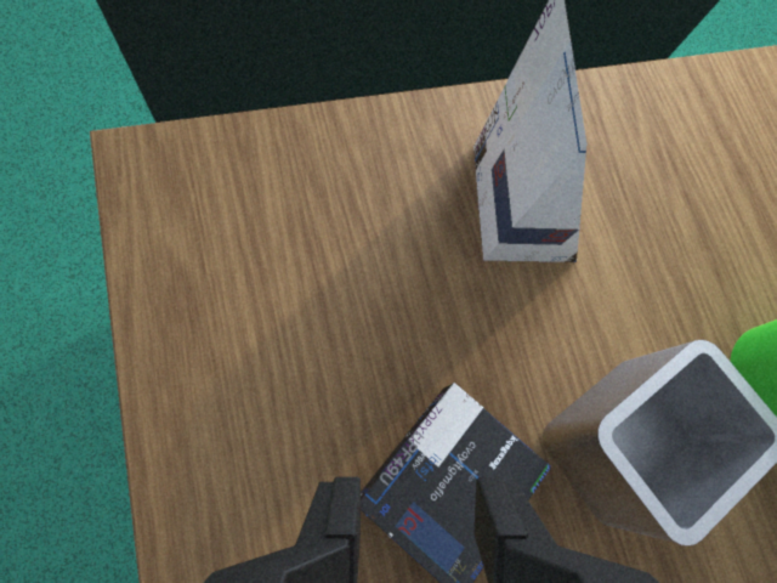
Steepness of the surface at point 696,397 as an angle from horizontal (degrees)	90
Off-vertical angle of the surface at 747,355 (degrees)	3
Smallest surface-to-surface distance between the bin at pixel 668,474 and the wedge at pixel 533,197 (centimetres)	8
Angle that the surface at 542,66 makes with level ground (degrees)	90
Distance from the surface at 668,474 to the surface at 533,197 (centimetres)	21
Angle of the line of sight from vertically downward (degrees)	19
